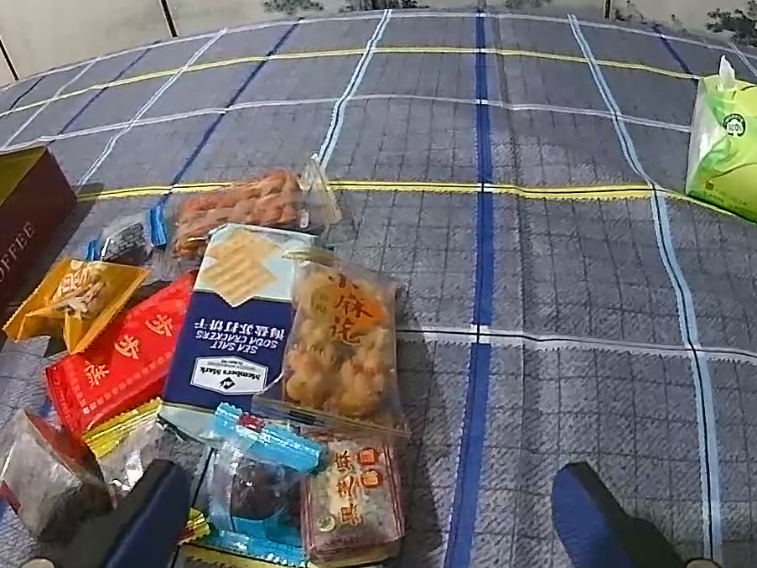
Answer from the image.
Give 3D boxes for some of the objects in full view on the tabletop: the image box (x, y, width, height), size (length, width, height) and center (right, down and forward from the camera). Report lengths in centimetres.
clear plastic snack bag: [205, 404, 119, 161]; [4.4, 4.1, 2.9]; [-4.1, 7.4, 17.0] cm
clear plastic snack bag: [253, 248, 154, 189]; [8.1, 5.2, 3.8]; [-1.6, 2.6, 20.4] cm

